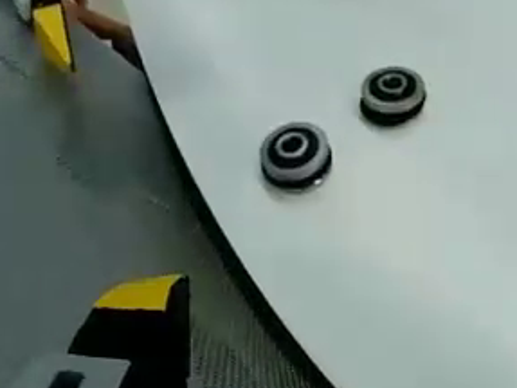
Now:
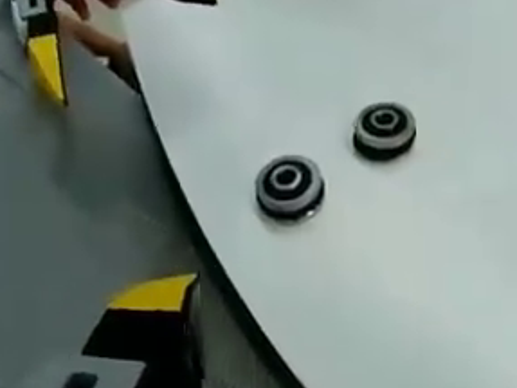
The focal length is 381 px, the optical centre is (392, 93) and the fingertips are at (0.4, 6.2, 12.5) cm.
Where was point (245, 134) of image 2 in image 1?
[248, 105]
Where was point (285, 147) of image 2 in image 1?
[290, 114]
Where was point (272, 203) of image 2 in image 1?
[278, 171]
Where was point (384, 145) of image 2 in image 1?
[393, 109]
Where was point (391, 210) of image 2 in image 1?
[398, 179]
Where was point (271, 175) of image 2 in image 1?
[276, 143]
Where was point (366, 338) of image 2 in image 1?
[376, 311]
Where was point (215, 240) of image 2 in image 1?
[218, 212]
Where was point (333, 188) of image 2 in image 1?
[340, 155]
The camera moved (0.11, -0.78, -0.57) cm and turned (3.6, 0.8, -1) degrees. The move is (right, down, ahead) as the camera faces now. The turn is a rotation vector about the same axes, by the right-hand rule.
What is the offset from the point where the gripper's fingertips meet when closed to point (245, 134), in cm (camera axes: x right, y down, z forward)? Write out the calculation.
In image 1: (248, 105)
Lens distortion: small
With the camera's turn undone = (248, 105) rotated by (-3.6, -0.8, 1) degrees = (241, 127)
Shift in y = 127 - 134 = -7 px, too small to triangulate
Estimated depth ≈ 27.8 cm
Right of the camera ≈ -11.3 cm
Down from the camera ≈ 3.1 cm
Offset = (right, down, depth) - fingertips = (-11.3, 3.1, 27.8) - (0.4, 6.2, 12.5) = (-11.7, -3.1, 15.3) cm
Is that point where the fingertips would close? no
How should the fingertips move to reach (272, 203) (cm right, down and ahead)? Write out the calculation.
In image 1: (278, 171)
Lens distortion: too large to triangulate
Estimated depth ≈ 21.5 cm
Right of the camera ≈ -7.2 cm
Down from the camera ≈ 6.6 cm
Offset = (right, down, depth) - fingertips = (-7.2, 6.6, 21.5) - (0.4, 6.2, 12.5) = (-7.6, 0.4, 9.0) cm
Is that point where the fingertips would close? no
